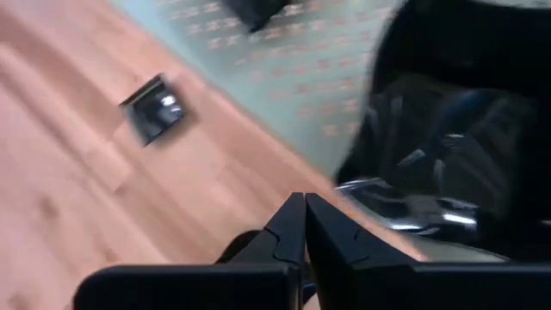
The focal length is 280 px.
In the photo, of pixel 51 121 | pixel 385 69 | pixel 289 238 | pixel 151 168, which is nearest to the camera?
pixel 289 238

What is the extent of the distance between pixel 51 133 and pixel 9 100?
0.09 meters

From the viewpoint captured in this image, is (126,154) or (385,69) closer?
(385,69)

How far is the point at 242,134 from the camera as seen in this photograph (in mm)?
307

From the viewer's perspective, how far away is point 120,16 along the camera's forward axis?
0.35 metres

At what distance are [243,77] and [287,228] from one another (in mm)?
98

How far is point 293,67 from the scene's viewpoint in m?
0.14

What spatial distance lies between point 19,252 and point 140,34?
0.31m

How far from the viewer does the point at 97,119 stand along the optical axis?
34.3 cm

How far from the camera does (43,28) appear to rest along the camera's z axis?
1.230 ft

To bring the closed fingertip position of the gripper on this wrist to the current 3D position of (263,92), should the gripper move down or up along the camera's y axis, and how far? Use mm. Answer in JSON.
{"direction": "up", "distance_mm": 51}

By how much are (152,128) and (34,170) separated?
175mm

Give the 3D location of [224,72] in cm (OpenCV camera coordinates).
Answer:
(-3.0, -4.5, 15.1)

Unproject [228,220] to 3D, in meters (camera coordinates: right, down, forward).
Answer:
(-0.056, 0.069, 0.298)

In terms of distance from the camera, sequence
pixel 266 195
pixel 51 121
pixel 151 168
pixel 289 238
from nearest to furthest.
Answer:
1. pixel 289 238
2. pixel 266 195
3. pixel 151 168
4. pixel 51 121

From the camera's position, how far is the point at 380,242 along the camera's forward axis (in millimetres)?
66

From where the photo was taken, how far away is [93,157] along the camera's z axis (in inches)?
13.29

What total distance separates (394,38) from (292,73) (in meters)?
0.05

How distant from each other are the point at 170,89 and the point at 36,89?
0.20 m

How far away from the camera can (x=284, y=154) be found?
296mm

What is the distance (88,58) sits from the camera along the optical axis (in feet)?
1.17

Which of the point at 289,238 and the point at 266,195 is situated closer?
the point at 289,238

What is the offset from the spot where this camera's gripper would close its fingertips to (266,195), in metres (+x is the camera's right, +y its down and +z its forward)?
(-0.026, 0.024, 0.185)

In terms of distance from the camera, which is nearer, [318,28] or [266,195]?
[318,28]

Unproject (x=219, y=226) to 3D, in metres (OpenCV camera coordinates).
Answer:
(-0.066, 0.075, 0.299)

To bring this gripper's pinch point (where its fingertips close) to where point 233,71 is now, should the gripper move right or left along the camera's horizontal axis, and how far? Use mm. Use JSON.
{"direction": "left", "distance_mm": 36}

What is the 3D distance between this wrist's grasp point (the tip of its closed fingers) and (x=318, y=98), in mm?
56
